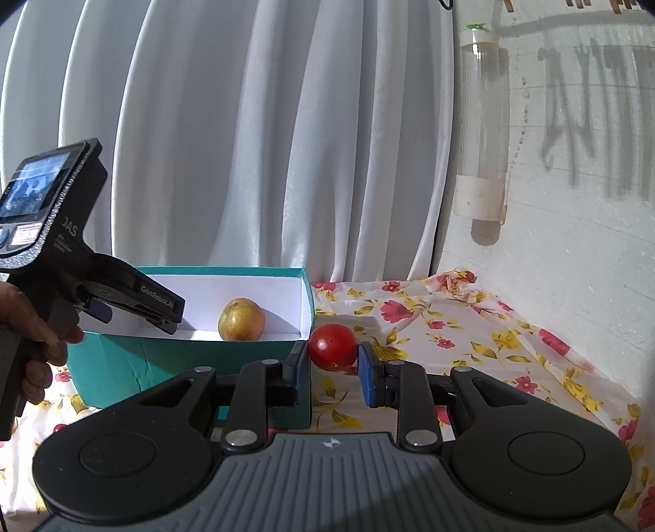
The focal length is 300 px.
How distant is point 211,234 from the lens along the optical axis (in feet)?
1.843

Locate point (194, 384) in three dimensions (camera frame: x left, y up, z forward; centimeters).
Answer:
(3.9, -3.1, 7.7)

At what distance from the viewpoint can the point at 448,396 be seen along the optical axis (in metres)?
0.083

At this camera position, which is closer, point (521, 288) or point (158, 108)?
point (158, 108)

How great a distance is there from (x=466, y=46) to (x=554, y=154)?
0.275 meters

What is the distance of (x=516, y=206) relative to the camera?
0.505m

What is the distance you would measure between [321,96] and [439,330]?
0.479m

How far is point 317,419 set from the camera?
30.3cm

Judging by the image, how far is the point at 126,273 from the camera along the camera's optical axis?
0.531 ft

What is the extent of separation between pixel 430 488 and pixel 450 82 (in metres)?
0.751

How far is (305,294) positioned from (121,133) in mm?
424

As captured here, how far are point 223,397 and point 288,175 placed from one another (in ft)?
1.749

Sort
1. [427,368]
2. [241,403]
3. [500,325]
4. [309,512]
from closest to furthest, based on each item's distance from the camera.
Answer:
[309,512] → [241,403] → [427,368] → [500,325]

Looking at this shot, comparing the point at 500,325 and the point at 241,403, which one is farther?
the point at 500,325

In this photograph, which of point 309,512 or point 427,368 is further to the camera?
point 427,368

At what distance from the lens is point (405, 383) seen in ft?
0.269

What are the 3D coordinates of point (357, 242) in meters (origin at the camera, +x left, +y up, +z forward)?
(-0.058, 0.073, 0.654)

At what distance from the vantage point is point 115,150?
1.326 ft

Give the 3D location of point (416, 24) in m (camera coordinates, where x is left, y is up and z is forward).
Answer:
(-0.199, 0.586, 0.511)

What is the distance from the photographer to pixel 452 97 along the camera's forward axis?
57.3 cm

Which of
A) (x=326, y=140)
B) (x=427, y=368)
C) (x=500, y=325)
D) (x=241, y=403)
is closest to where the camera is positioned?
(x=241, y=403)

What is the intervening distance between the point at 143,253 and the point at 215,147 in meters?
0.241

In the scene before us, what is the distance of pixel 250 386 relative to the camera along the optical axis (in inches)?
3.10
